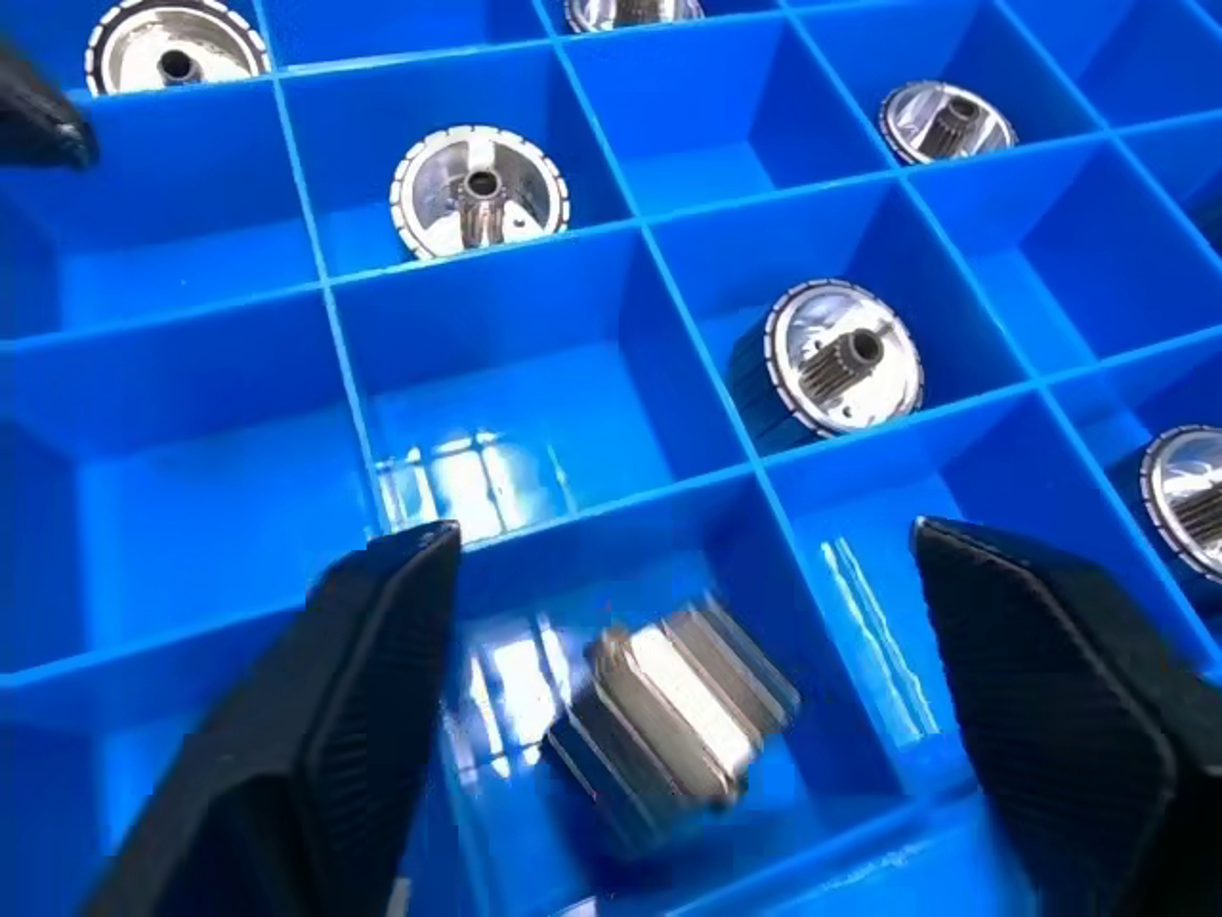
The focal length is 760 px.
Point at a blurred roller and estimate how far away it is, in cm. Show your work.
Location: (669, 717)
Opposite edges: (583, 784), (758, 648)
Span in pixels = √((758 − 583)² + (784 − 648)²) = 222 px
Physical span ≈ 3.3 cm
Depth = focal length × physical span ÷ span in pixels = 760 × 3.3 ÷ 222 = 11.3 cm
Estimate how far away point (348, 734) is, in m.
0.063
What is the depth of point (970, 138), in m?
0.182
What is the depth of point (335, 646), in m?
0.068
